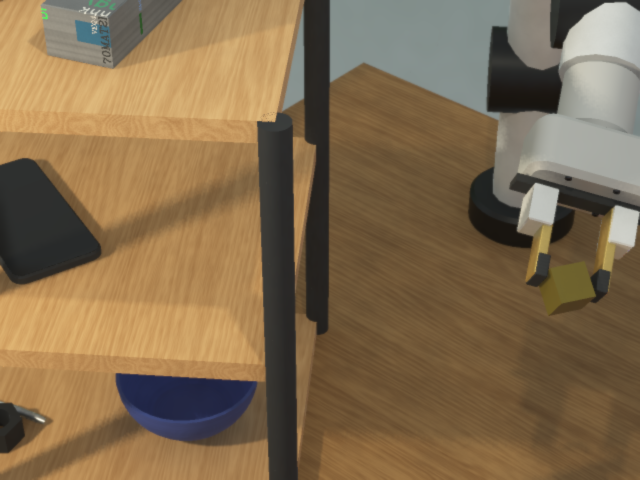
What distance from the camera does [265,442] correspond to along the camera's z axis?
1.127 m

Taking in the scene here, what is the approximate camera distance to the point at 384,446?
1.145 m

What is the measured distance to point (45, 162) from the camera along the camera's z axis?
3.639 ft

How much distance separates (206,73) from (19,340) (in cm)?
23.8

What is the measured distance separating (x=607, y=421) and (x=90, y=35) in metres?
0.580

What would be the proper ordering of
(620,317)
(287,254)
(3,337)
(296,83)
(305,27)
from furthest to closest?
(296,83)
(620,317)
(305,27)
(3,337)
(287,254)

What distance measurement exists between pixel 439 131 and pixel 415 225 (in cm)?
17.9

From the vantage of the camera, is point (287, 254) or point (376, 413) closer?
point (287, 254)

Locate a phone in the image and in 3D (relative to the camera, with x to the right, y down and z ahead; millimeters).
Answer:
[39, 226], at (-211, -10, 1027)

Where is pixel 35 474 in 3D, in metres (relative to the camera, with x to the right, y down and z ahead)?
(-0.229, 0.189, 1.099)

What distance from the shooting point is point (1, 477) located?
1.096m

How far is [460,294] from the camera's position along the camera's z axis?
130.3 centimetres

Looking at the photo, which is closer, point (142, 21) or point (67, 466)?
point (142, 21)

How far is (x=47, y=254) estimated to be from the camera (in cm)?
100.0

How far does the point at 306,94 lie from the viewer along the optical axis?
1105mm

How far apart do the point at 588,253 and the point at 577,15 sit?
43.0cm

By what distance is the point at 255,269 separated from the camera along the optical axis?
0.999m

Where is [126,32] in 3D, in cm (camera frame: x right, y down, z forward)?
(-12.1, -12.9, 85.2)
